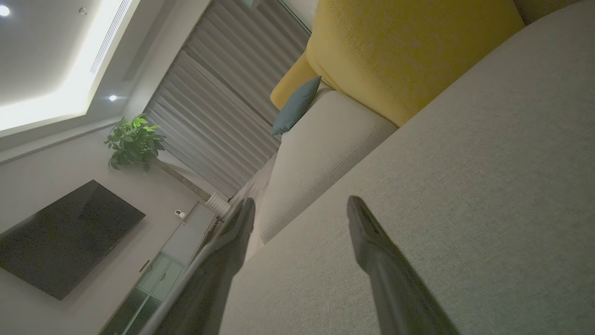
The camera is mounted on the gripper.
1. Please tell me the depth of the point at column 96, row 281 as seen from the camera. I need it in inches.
around 83 inches
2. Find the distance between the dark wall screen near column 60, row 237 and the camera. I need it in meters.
around 2.06 meters
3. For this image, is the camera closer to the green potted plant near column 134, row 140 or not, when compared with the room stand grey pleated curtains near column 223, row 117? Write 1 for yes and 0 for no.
1
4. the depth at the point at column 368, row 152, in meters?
around 0.63 meters
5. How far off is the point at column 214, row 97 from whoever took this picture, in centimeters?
around 368 centimeters
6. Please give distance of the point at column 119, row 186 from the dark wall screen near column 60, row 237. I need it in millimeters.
around 993 millimeters
